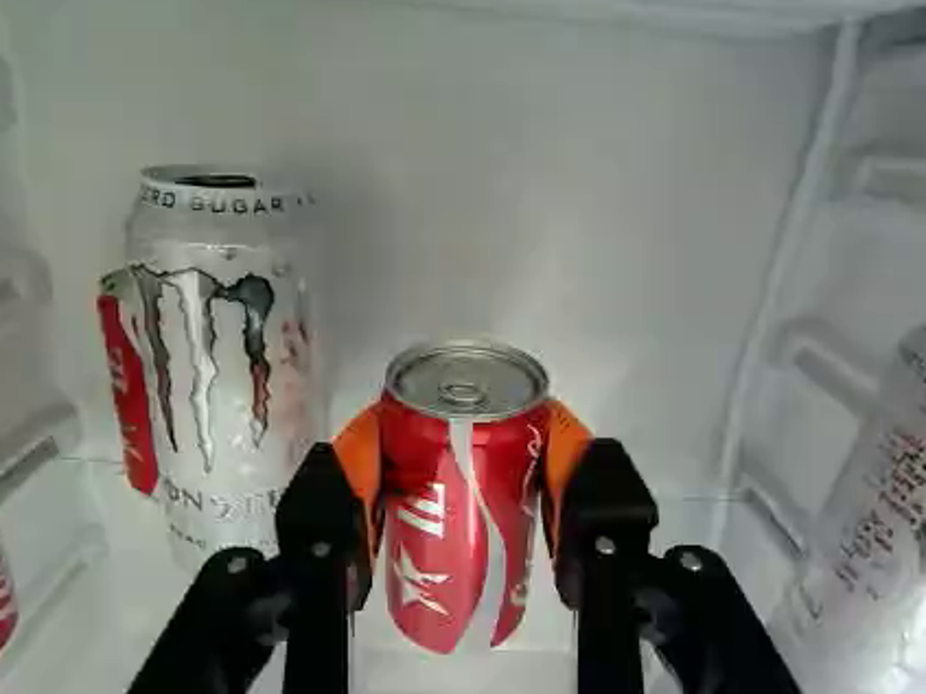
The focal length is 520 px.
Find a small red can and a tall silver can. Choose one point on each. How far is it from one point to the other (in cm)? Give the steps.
Small red can: at (119, 307), depth ≈ 16.6 cm
Tall silver can: at (215, 241), depth ≈ 14.6 cm
Difference across the image ≈ 4.4 cm
Depth difference = 16.6 - 14.6 = 2.0 cm
Straight-line distance = √(difference across the image² + depth difference²) = √(4.4² + 2.0²) = 4.8 cm
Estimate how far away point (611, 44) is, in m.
0.221
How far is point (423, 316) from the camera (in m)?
0.265
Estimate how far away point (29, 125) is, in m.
0.227
